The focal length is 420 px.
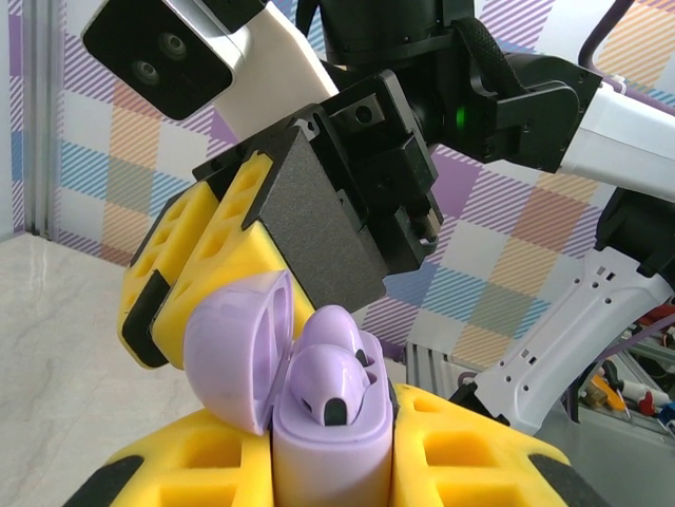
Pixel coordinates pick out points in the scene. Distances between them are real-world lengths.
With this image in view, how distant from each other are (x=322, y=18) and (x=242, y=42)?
74 millimetres

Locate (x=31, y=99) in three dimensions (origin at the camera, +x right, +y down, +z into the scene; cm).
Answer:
(-50.0, -25.8, 68.3)

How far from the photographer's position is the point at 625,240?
1.237ft

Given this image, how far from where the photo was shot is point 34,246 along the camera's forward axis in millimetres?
699

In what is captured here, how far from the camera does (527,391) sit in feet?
1.284

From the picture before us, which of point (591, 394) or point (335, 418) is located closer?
point (335, 418)

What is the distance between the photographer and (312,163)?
120 millimetres

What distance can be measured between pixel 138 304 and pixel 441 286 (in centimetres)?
66.4

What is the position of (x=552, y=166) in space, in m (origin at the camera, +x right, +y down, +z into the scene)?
(0.134, -0.054, 0.249)

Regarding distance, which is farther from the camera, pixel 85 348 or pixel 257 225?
pixel 85 348

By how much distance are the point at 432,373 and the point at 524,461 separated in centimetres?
68.9

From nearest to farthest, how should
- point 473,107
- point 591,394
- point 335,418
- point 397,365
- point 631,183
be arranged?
point 335,418 < point 473,107 < point 631,183 < point 397,365 < point 591,394

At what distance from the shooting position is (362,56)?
0.620 feet

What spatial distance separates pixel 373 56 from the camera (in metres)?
0.188

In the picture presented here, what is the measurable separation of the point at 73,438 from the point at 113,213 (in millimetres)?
469

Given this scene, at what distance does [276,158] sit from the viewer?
0.382 ft

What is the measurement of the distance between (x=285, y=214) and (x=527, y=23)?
63.2 centimetres

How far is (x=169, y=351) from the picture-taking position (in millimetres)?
103

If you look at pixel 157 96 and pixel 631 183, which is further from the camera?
pixel 631 183

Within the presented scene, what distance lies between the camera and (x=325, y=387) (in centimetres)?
6.3

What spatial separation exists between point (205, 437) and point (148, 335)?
59 mm

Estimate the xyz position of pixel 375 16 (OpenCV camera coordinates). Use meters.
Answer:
(0.019, -0.104, 0.179)

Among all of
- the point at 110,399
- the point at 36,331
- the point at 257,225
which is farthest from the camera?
the point at 36,331
